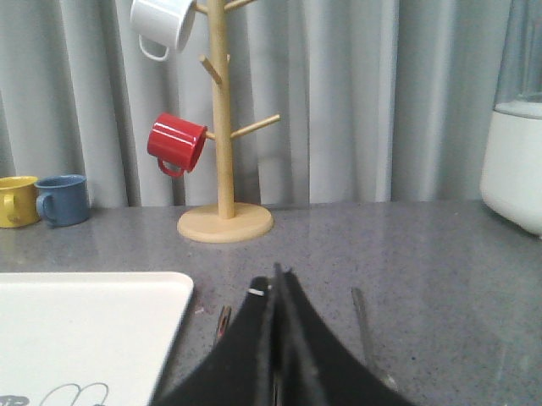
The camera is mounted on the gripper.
- How far into the scene is the spot at pixel (x=511, y=296), counting from the camera? [mm] No need to be exact. Leave out the unit.
= 442
- Of the spot at pixel (x=361, y=282) and the spot at pixel (x=211, y=194), is the latter farther from the camera?
= Yep.
- How far into the scene is the spot at pixel (x=124, y=150), counting from the camera? [mm] No need to be exact. Leave out the unit.
= 745
- Is the spot at pixel (x=356, y=302) nearer to the camera than the spot at pixel (x=336, y=219), or the other way round?
= spot at pixel (x=356, y=302)
- Depth of the spot at pixel (x=202, y=194) from the viewer? [mm] No need to be exact. Leave out the unit.
= 745
